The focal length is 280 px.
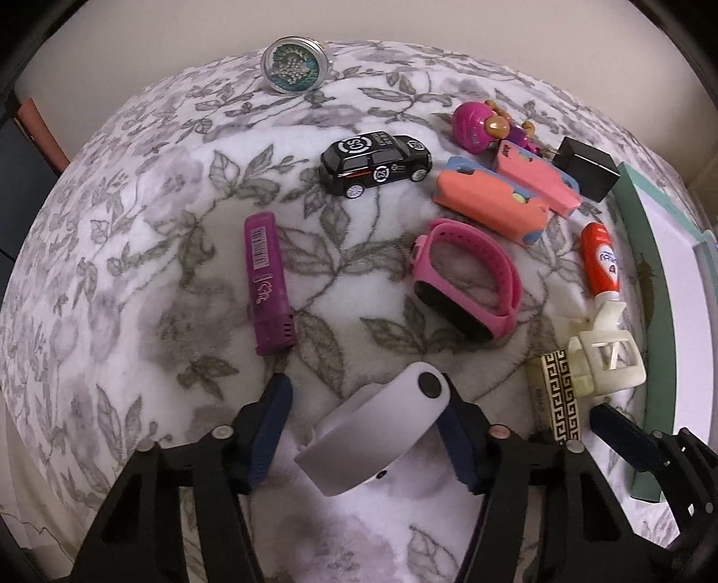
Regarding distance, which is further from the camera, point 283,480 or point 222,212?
point 222,212

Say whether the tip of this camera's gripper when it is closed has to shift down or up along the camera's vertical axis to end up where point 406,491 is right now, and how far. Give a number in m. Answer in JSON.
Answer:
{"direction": "down", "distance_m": 0.049}

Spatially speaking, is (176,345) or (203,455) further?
(176,345)

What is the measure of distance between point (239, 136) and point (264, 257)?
0.415ft

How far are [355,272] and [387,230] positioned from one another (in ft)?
0.104

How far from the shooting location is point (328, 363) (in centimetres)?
12.6

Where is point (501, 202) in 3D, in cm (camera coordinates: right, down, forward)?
(8.0, -5.9, 13.2)

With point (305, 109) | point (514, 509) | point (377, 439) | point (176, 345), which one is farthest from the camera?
point (305, 109)

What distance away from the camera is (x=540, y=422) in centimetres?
10.7

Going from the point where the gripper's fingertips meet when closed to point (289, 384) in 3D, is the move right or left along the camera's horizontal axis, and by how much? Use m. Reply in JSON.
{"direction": "left", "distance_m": 0.030}

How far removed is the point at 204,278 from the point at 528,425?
195 mm

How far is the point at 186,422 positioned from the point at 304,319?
0.086 metres

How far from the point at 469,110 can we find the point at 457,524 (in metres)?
0.249

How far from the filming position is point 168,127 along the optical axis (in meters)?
0.219

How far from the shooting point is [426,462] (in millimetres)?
109

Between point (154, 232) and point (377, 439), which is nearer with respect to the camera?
point (377, 439)

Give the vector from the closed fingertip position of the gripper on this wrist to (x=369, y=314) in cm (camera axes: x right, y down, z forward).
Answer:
(0.6, -3.2, 0.3)

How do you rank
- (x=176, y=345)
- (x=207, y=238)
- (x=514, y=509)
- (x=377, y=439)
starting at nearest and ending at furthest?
(x=514, y=509), (x=377, y=439), (x=176, y=345), (x=207, y=238)

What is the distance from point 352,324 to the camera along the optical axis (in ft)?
0.433

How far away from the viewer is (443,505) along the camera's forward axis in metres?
0.101

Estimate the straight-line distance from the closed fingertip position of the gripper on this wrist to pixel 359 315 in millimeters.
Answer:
32

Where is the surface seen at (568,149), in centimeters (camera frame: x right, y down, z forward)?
(16.1, -12.2, 13.8)

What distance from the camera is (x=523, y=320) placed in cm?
12.9

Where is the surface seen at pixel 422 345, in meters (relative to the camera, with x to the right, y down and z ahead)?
(0.030, 0.018, 0.128)

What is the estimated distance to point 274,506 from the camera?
0.102 meters

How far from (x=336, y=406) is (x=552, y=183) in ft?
0.639

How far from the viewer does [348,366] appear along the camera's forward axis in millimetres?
125
